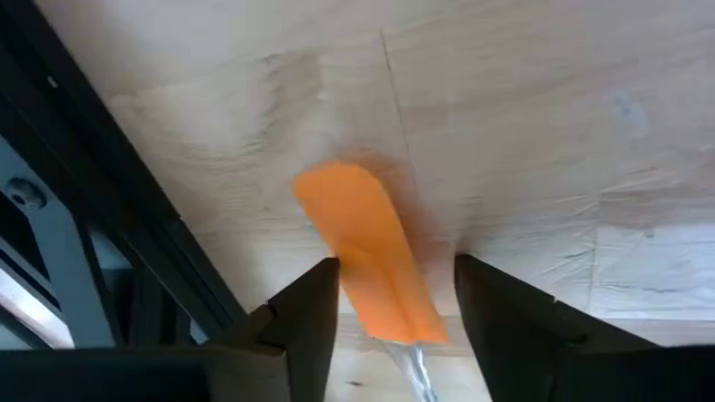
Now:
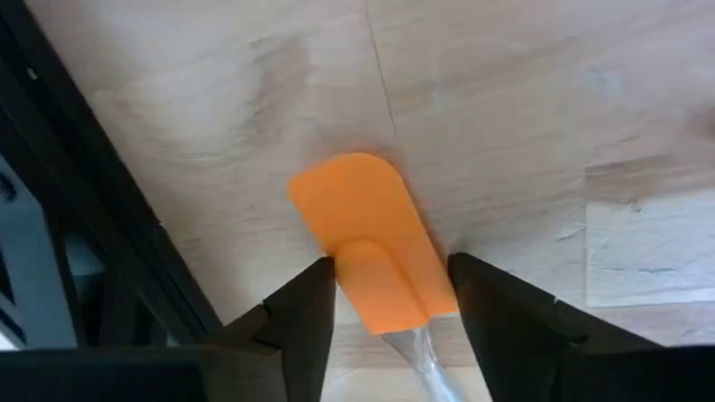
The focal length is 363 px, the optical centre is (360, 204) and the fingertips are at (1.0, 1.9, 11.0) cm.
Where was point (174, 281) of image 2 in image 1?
[196, 270]
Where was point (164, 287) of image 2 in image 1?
[188, 274]
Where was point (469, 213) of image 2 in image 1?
[477, 228]
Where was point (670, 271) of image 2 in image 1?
[679, 293]
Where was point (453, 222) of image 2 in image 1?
[461, 234]
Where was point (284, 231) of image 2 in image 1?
[297, 231]
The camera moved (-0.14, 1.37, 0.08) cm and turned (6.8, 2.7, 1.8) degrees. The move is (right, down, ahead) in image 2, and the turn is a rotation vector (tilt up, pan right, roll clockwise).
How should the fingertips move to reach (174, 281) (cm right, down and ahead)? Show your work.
Same point in image 1: (196, 270)
Lens distortion: small
Without the rotation = (196, 270) rotated by (-6.8, -2.7, -1.8) degrees = (172, 324)
Parallax in y = 324 - 281 = 43 px
Pixels from centre = 324 - 204 = 120 px
Depth = (focal length * move down - pixels from centre * move ahead) / parallax = (363 * 1.37 - 120 * 0.08) / 43 = (497.31 - 9.6) / 43 = 487.71 / 43 = 11.3 cm
Right of the camera = (x - centre x) * depth / focal length = (174 - 360) * 11.3 / 363 = -5.8 cm
Down from the camera = (y - centre y) * depth / focal length = (281 - 204) * 11.3 / 363 = 2.4 cm
Offset = (right, down, depth) - fingertips = (-5.8, 2.4, 11.3) - (1.0, 1.9, 11.0) = (-6.8, 0.5, 0.3) cm
If I closed now, would that point be between the fingertips? no
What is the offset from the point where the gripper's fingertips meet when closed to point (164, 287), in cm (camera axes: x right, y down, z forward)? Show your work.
Same point in image 1: (188, 274)
Lens distortion: small
Without the rotation = (188, 274) rotated by (-6.8, -2.7, -1.8) degrees = (164, 328)
Parallax in y = 328 - 287 = 41 px
Pixels from centre = 328 - 204 = 124 px
Depth = (focal length * move down - pixels from centre * move ahead) / parallax = (363 * 1.37 - 124 * 0.08) / 41 = (497.31 - 9.92) / 41 = 487.39 / 41 = 11.9 cm
Right of the camera = (x - centre x) * depth / focal length = (164 - 360) * 11.9 / 363 = -6.4 cm
Down from the camera = (y - centre y) * depth / focal length = (287 - 204) * 11.9 / 363 = 2.7 cm
Offset = (right, down, depth) - fingertips = (-6.4, 2.7, 11.9) - (1.0, 1.9, 11.0) = (-7.4, 0.8, 0.9) cm
If I closed now, would that point be between the fingertips? no
